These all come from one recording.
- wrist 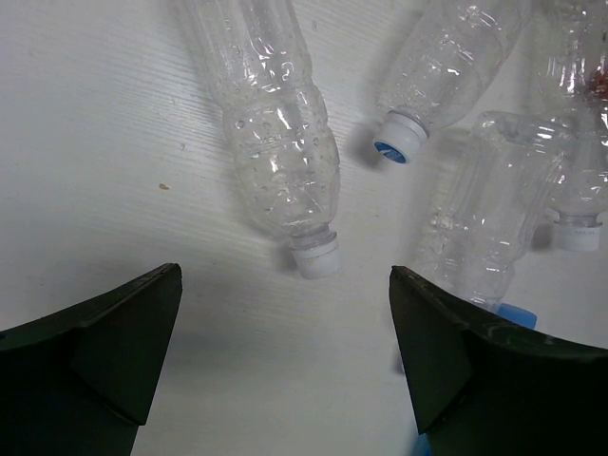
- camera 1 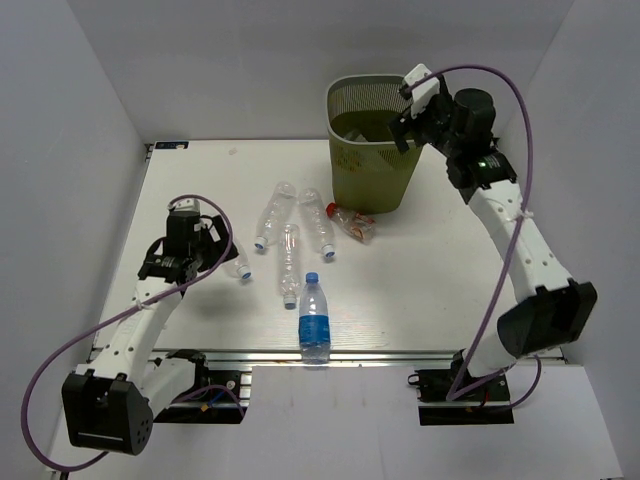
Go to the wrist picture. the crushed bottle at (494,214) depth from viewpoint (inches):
11
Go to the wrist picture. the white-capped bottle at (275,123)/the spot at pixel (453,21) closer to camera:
white-capped bottle at (275,123)
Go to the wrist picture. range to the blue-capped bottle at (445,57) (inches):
9
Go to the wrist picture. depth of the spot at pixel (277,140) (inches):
8
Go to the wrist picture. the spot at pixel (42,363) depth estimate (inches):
3
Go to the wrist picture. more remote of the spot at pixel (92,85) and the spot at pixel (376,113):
spot at pixel (376,113)
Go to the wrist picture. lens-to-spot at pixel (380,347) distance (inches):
12
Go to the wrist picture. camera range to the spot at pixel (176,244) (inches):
10
